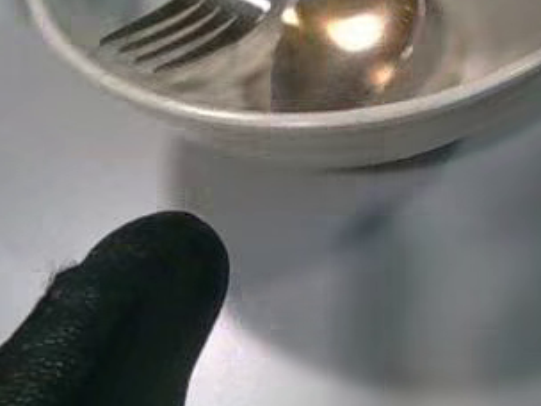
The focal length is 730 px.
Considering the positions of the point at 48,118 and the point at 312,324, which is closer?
the point at 312,324

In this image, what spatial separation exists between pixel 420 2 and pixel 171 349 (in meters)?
0.185

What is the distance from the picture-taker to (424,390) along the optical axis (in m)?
0.184

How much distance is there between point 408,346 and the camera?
19.1 centimetres

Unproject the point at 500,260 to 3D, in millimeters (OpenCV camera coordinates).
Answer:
(66, 17, 201)

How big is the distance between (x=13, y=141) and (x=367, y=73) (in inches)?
4.75

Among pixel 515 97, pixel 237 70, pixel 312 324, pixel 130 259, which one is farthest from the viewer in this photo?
pixel 237 70

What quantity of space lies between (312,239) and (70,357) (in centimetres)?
14.8

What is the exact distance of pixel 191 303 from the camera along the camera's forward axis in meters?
0.090

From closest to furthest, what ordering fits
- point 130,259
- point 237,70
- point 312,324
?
point 130,259
point 312,324
point 237,70

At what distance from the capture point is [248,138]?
162 mm

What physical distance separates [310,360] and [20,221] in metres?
0.104

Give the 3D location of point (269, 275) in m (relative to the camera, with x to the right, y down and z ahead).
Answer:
(0.000, 0.021, 0.209)

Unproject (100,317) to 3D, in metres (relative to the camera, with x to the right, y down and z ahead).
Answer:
(-0.016, 0.011, 0.073)

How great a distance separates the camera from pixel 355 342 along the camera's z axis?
19.4 cm

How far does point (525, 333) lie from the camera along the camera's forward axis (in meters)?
0.187

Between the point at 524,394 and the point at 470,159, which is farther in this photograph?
the point at 470,159

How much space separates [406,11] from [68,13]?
4.08 inches

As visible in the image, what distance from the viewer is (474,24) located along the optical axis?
0.232 meters

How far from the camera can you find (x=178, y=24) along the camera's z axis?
8.60 inches

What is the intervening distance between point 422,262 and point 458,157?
0.038 meters

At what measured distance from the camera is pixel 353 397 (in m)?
0.186
